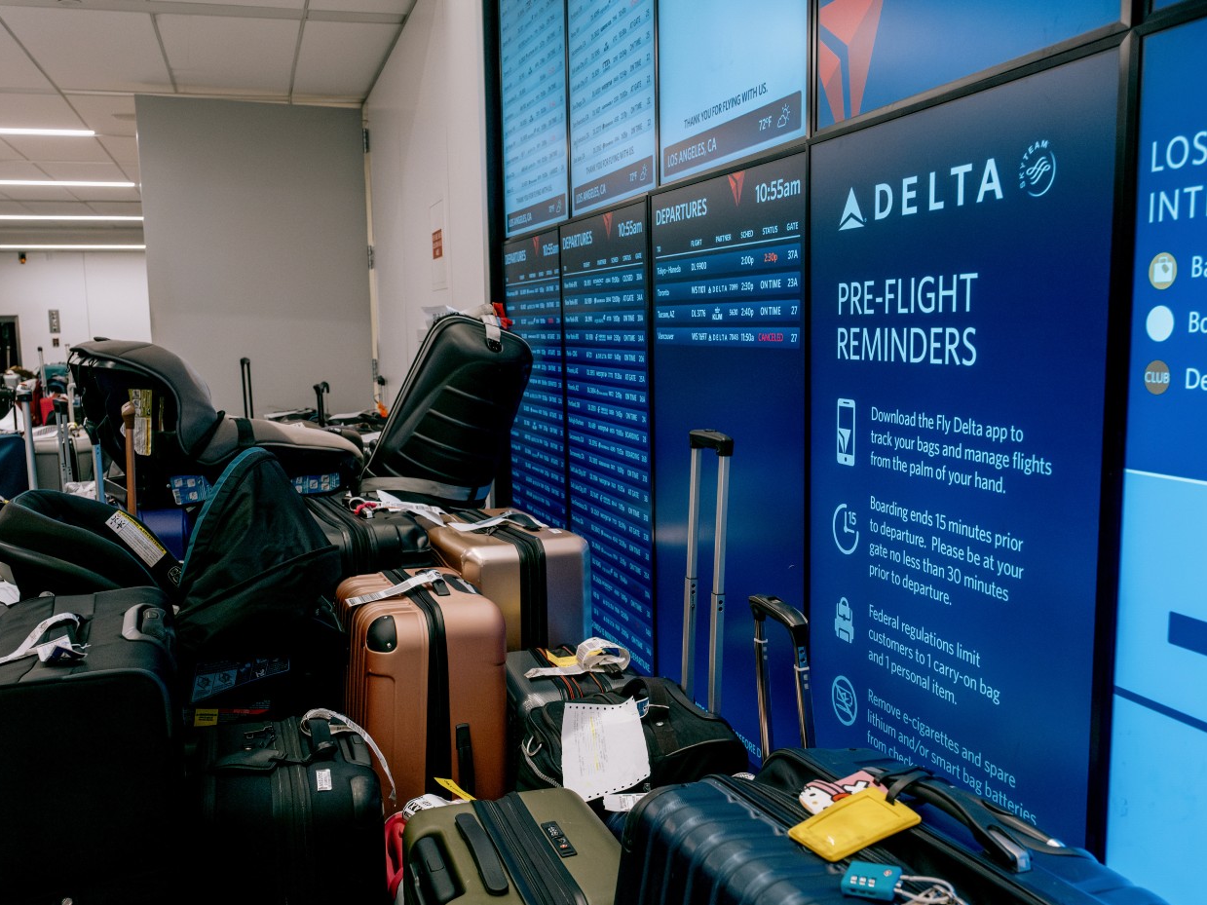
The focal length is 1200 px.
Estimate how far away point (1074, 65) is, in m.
1.505
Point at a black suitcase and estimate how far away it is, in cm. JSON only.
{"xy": [452, 414], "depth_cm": 317.8}
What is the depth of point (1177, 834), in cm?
143.5
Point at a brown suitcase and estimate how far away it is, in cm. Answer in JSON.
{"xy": [429, 679], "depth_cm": 228.2}
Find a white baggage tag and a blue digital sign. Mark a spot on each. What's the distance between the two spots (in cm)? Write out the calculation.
White baggage tag: at (603, 748), depth ≈ 197.6 cm
Blue digital sign: at (965, 433), depth ≈ 170.9 cm
Offset in the image plane ≈ 72.1 cm
Depth offset = 197.6 - 170.9 = 26.7 cm
Distance = √(offset in the image plane² + depth offset²) = √(72.1² + 26.7²) = 76.9 cm
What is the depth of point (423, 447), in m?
3.230
